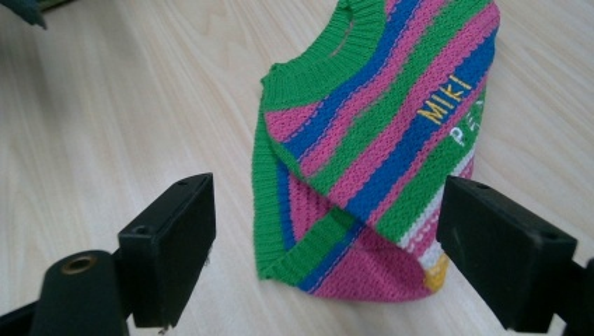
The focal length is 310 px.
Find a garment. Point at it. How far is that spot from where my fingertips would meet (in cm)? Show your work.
Where the fingertips would meet: pixel (320, 191), depth ≈ 11.2 cm
Garment: pixel (371, 104), depth ≈ 18.3 cm
Forward = object depth − fingertip depth = 18.3 − 11.2 = 7.1 cm
Right of the fingertips ≈ 3.7 cm
Down from the fingertips ≈ -4.7 cm
Distance = √(forward² + right² + down²) = √(7.1² + 3.7² + (-4.7)²) = 9.3 cm
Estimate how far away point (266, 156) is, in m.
0.196
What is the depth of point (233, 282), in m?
0.176
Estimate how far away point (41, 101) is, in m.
0.241
